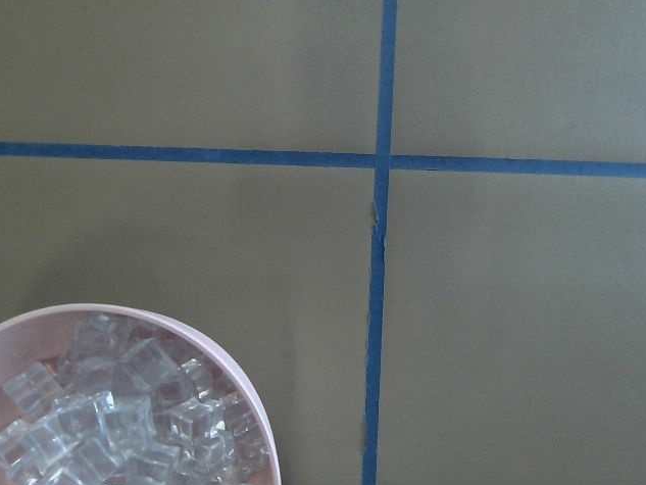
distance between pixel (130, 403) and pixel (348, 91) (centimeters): 24.8
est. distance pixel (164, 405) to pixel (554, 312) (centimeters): 26.5
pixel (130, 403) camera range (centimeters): 27.7
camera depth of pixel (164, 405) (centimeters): 27.7
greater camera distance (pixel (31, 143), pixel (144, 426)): pixel (31, 143)
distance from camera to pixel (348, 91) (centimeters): 33.5
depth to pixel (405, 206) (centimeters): 33.3
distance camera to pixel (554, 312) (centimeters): 33.0
